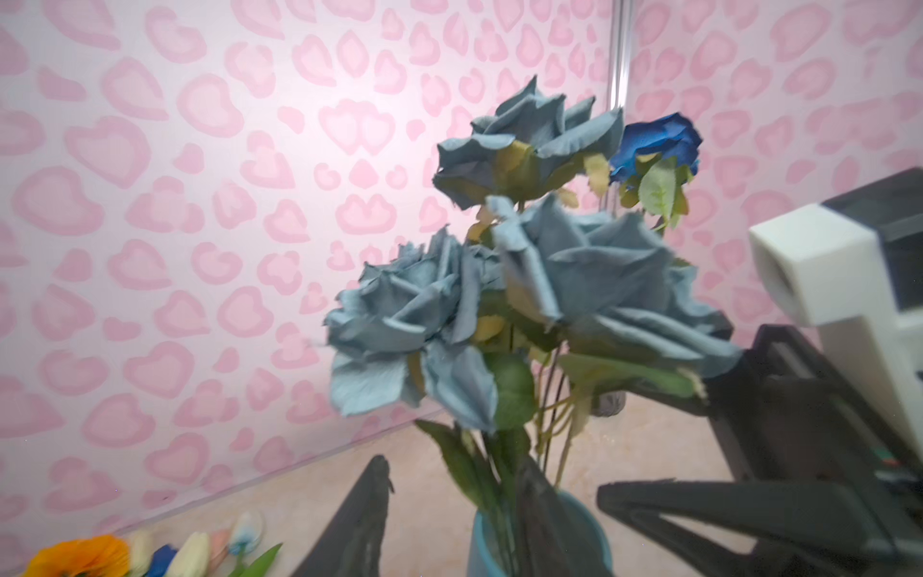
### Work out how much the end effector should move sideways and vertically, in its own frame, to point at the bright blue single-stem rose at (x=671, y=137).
Right: 17.5 cm, up: 7.4 cm.

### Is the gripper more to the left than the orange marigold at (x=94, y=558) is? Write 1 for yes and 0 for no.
0

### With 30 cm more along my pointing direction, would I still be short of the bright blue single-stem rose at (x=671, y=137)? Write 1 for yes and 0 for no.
0

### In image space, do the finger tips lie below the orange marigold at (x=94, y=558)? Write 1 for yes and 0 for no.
0.

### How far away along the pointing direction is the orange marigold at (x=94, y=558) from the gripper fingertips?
Approximately 10.9 cm.

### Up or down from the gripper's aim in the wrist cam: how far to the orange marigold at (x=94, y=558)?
Down: 26.5 cm.

